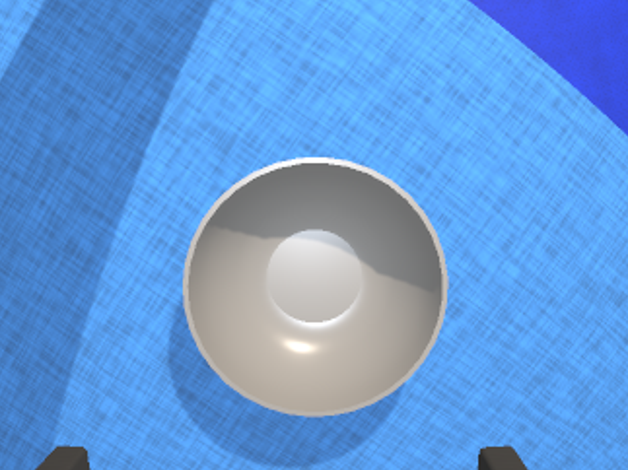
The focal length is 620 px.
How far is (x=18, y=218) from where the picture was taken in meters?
0.371

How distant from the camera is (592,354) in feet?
1.274

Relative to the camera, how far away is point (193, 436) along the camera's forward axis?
390 millimetres

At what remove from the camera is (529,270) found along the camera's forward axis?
0.381 meters

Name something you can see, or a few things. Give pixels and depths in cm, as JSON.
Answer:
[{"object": "bowl", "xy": [315, 286], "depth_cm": 37.5}]

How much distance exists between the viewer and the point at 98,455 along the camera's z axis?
391 mm

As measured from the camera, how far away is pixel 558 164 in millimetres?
372

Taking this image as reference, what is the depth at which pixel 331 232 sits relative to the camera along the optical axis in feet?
1.219
